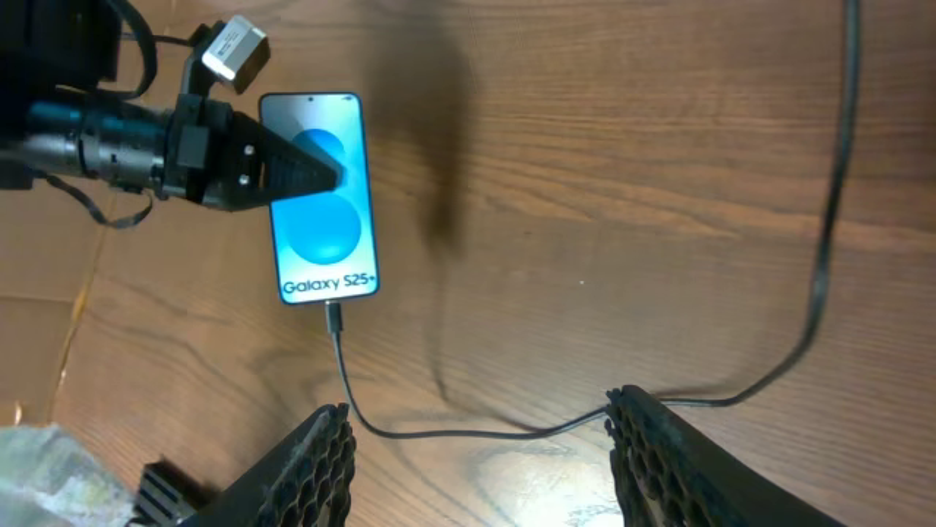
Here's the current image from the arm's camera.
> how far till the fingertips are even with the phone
0.263 m in the pointing direction.
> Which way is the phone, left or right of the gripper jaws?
I'm going with left.
